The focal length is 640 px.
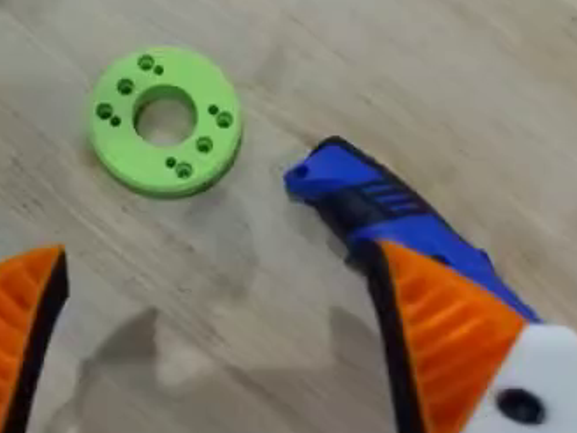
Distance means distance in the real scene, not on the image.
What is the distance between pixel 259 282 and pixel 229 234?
33 millimetres

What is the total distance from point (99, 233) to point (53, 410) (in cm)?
10.3

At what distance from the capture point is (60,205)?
0.36 meters

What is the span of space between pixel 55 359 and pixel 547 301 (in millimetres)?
287

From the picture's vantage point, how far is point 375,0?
42.7cm

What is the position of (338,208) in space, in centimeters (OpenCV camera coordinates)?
(2.6, -0.4, 36.1)

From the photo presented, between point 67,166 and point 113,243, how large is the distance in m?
0.06

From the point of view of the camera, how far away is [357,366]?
1.222ft

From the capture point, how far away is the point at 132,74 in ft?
1.21

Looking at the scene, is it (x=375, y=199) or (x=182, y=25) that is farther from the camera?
(x=182, y=25)

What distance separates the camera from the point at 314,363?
0.37 meters

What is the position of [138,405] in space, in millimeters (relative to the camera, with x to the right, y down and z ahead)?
(-84, 105, 347)

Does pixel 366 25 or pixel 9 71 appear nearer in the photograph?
pixel 9 71

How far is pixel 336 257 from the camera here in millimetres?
385

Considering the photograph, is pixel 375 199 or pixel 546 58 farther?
pixel 546 58

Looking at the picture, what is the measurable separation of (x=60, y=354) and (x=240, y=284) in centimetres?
10.9

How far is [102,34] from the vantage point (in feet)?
1.29

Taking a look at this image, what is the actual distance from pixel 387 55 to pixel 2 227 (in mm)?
259

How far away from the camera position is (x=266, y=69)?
0.40 m

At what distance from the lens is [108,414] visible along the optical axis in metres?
0.34

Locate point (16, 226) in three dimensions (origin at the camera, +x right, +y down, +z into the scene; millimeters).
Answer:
(-158, 5, 357)
